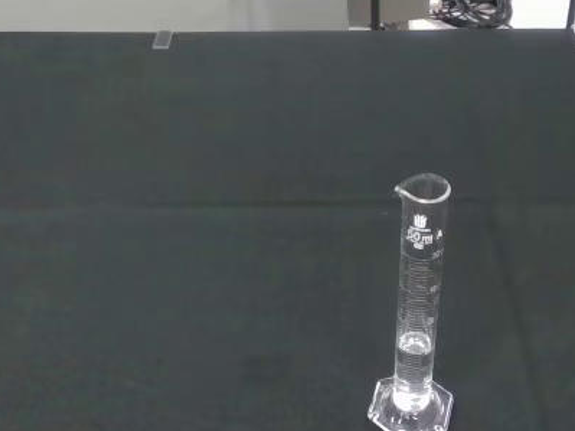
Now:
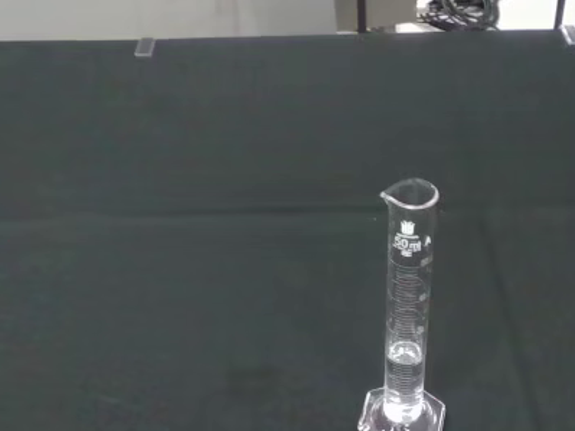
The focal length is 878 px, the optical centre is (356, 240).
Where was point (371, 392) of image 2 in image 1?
[381, 381]
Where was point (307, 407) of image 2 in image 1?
[319, 394]
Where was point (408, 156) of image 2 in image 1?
[420, 152]
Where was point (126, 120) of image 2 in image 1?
[143, 112]
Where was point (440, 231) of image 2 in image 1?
[451, 225]
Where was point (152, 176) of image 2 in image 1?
[169, 167]
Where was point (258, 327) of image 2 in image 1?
[272, 317]
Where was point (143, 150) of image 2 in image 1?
[160, 142]
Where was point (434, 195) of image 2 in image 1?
[446, 190]
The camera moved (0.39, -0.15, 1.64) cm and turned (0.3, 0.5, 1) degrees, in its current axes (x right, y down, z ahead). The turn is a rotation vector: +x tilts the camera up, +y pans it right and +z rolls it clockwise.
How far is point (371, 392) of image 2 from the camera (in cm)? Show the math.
Same point in image 1: (381, 381)
Lens distortion: small
Corrected for the turn = (381, 381) rotated by (-0.3, -0.5, -1) degrees = (376, 385)
Disparity in y = 385 - 392 = -7 px, too small to triangulate
Estimated depth ≈ 62.1 cm
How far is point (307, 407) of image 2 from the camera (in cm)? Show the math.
Same point in image 1: (319, 394)
Lens distortion: small
Corrected for the turn = (319, 394) rotated by (-0.3, -0.5, -1) degrees = (314, 399)
Disparity in y = 399 - 407 = -8 px, too small to triangulate
Estimated depth ≈ 61.7 cm
